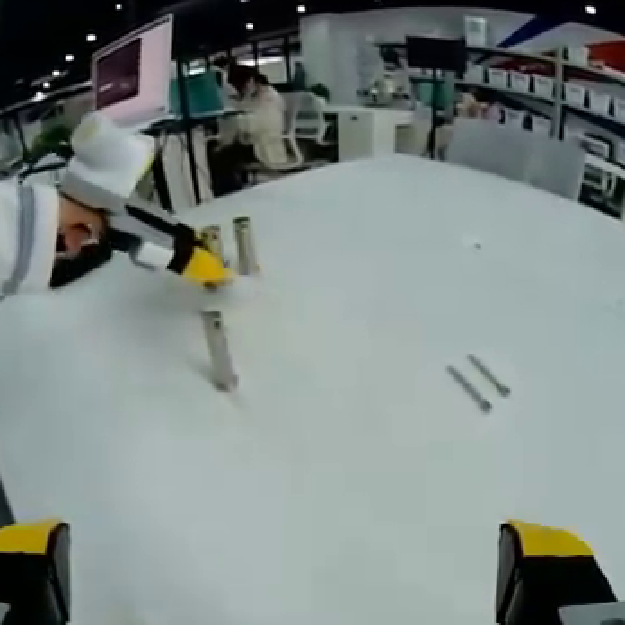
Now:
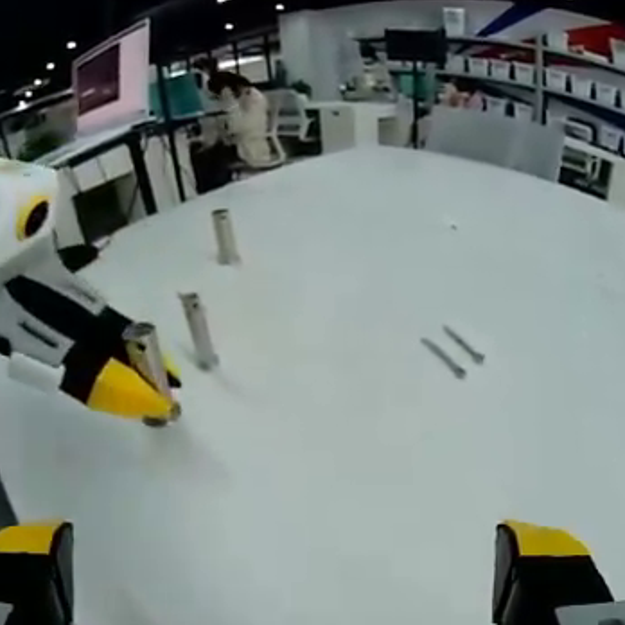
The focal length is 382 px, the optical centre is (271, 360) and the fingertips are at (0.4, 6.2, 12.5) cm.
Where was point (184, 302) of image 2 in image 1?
[204, 319]
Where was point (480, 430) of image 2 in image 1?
[500, 464]
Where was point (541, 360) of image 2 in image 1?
[562, 391]
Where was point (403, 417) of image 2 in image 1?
[424, 449]
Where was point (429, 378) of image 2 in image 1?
[450, 406]
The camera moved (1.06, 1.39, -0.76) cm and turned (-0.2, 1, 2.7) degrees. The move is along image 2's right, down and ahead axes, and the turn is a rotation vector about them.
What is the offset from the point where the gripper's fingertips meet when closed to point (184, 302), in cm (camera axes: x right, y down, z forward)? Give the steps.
Match in image 1: (204, 319)
Lens distortion: small
Corrected for the turn = (204, 319) rotated by (0.2, -1, -2.7) degrees = (195, 321)
Shift in y = 321 - 302 = 19 px
Pixels from centre = 321 - 360 = -39 px
Depth = (focal length × move down - pixels from centre × move ahead) / shift = (382 × 1.39 - (-39) × (-0.76)) / 19 = (530.98 - 29.64) / 19 = 501.34 / 19 = 26.4 cm
Right of the camera ≈ -6.2 cm
Down from the camera ≈ -4.1 cm
Offset = (right, down, depth) - fingertips = (-6.2, -4.1, 26.4) - (0.4, 6.2, 12.5) = (-6.6, -10.3, 13.9) cm
Between the fingers? no
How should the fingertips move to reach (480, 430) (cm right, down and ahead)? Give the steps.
Match in image 1: (500, 464)
Lens distortion: too large to triangulate
Estimated depth ≈ 22.2 cm
Right of the camera ≈ 13.7 cm
Down from the camera ≈ 4.6 cm
Offset = (right, down, depth) - fingertips = (13.7, 4.6, 22.2) - (0.4, 6.2, 12.5) = (13.3, -1.6, 9.7) cm
Between the fingers? no
